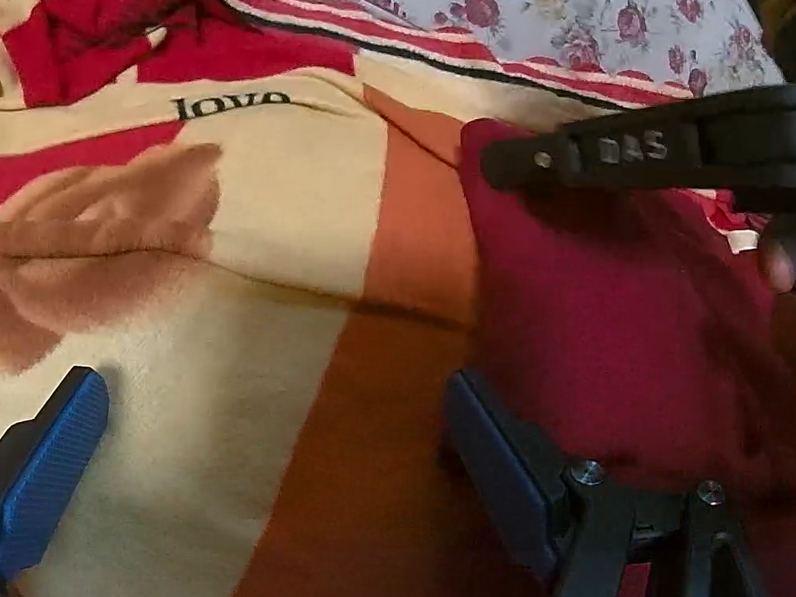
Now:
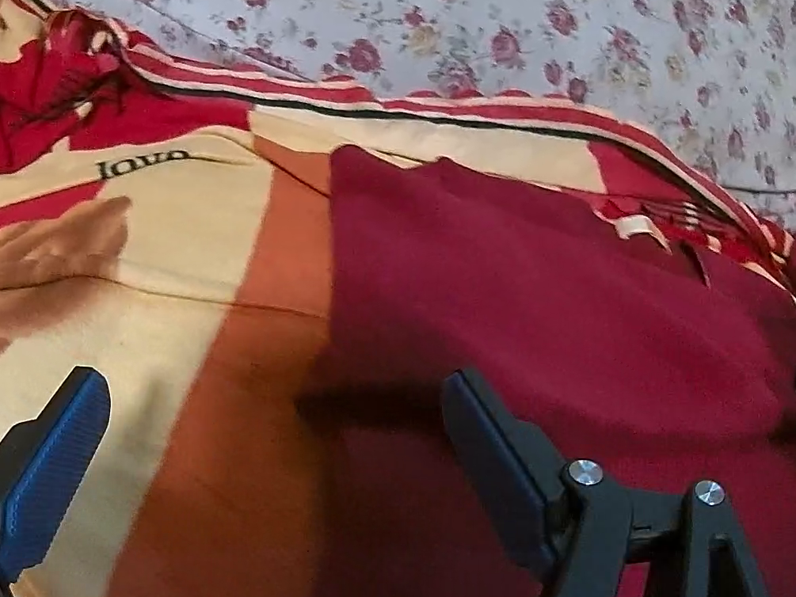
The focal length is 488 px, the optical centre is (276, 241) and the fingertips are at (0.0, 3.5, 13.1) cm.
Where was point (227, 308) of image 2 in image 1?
[349, 304]
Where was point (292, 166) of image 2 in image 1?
[408, 124]
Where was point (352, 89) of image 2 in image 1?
[469, 44]
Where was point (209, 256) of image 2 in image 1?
[321, 233]
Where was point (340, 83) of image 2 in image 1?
[456, 36]
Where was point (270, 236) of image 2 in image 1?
[391, 210]
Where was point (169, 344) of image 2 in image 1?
[278, 352]
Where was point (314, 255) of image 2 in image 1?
[443, 239]
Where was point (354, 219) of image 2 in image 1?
[489, 197]
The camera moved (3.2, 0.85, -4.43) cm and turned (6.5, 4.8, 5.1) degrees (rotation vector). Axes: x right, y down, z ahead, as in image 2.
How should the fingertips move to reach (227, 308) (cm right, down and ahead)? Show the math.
Same point in image 1: (349, 304)
Lens distortion: small
Without the rotation = (349, 304) rotated by (-6.5, -4.8, -5.1) degrees = (317, 355)
Parallax in x = 317 - 227 = 90 px
Pixels from centre = 317 - 276 = 41 px
Depth = (focal length * move right - pixels from centre * move ahead) / parallax = (488 * 3.2 - 41 * (-4.43)) / 90 = (1561.6 - (-181.63)) / 90 = 1743.23 / 90 = 19.4 cm
Right of the camera = (x - centre x) * depth / focal length = (227 - 276) * 19.4 / 488 = -1.9 cm
Down from the camera = (y - centre y) * depth / focal length = (308 - 241) * 19.4 / 488 = 2.7 cm
From the fingertips = (right, down, depth) - fingertips = (-1.9, 2.7, 19.4) - (0.0, 3.5, 13.1) = (-1.9, -0.8, 6.3) cm
Is that point where the fingertips would close? no
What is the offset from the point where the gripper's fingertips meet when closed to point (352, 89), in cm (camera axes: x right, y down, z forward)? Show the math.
Same point in image 1: (469, 44)
Lens distortion: too large to triangulate
Depth: about 33.4 cm
Right of the camera: about 5.5 cm
Down from the camera: about -10.8 cm
From the fingertips = (right, down, depth) - fingertips = (5.5, -10.8, 33.4) - (0.0, 3.5, 13.1) = (5.5, -14.3, 20.3) cm
Is that point where the fingertips would close? no
